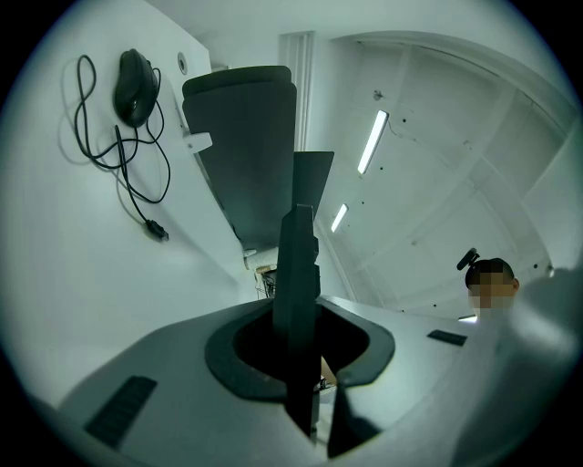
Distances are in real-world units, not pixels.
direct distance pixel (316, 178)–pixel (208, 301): 0.6 m
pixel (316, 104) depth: 2.3 m
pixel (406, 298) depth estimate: 2.6 m
